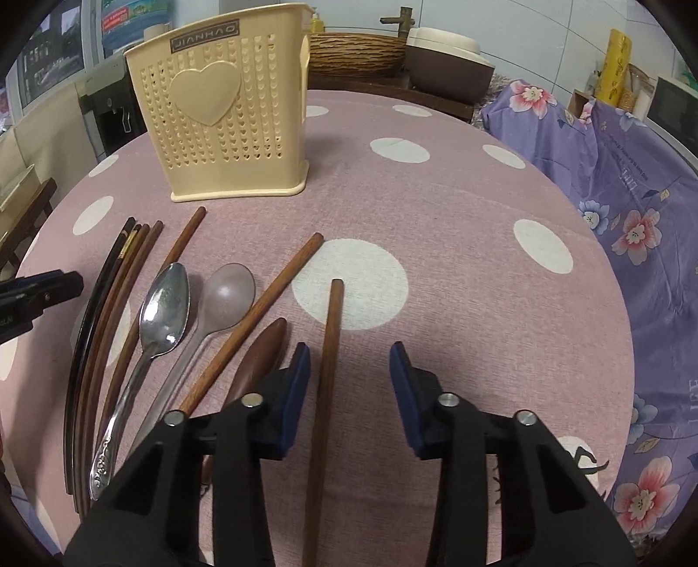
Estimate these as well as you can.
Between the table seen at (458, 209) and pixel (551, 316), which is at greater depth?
The table seen at (458, 209) is deeper.
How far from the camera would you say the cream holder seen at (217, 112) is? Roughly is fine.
15 centimeters from the camera.
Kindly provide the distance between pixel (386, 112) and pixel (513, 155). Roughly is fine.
Just about 22 centimeters.
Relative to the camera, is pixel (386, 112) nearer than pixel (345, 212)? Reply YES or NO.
NO.
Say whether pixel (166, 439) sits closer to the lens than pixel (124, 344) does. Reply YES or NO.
YES.
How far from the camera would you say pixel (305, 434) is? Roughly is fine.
Looks like 11 centimeters.
